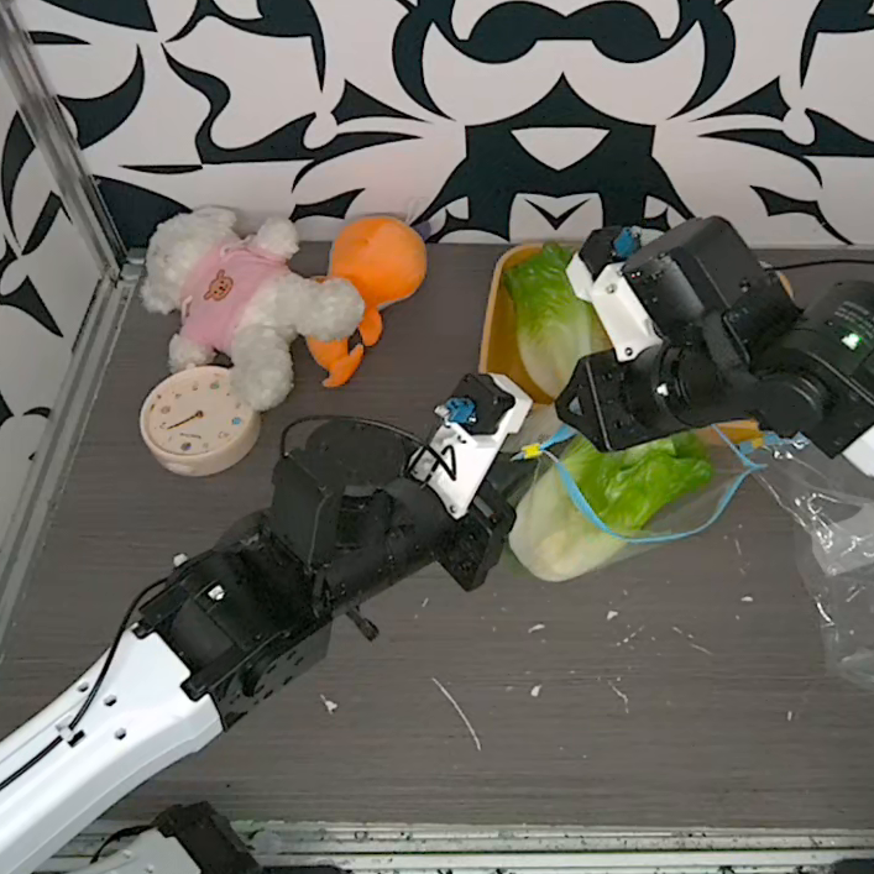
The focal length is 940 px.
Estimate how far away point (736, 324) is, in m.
0.512
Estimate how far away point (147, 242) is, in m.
1.123
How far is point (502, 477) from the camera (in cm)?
63.7
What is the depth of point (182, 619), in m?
0.504
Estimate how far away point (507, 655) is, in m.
0.896
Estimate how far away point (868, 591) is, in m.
0.913
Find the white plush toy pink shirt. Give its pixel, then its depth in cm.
(234, 296), 106.8 cm
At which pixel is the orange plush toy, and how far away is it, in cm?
(383, 258), 111.9 cm
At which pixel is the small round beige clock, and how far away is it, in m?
(194, 422), 1.020 m
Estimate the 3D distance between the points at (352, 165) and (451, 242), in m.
0.177
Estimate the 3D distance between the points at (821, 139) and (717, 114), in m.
0.138
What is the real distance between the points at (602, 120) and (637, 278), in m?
0.642
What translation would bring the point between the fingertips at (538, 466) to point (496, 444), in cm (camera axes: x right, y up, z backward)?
-2.9, 2.7, 10.2
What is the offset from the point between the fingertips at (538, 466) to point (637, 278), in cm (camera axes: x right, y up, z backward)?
5.3, 12.8, 16.6
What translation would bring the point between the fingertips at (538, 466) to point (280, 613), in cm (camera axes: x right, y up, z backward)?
-14.6, -5.8, 18.4
